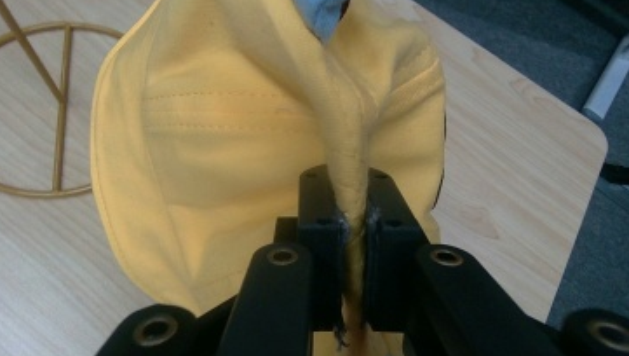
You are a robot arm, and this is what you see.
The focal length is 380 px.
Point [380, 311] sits 8.1 cm from the camera.
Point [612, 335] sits 5.6 cm from the camera.
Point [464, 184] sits 33.9 cm from the camera.
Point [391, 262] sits 7.9 cm from the camera.
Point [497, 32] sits 132.1 cm from the camera.
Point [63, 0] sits 32.9 cm from the camera.
